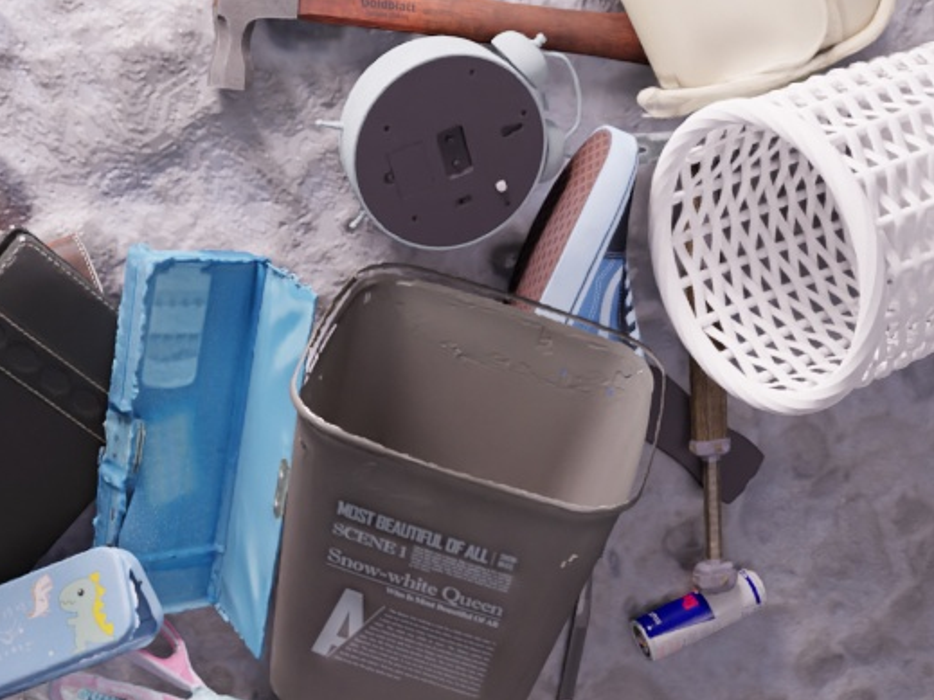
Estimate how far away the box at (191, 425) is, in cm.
97.3
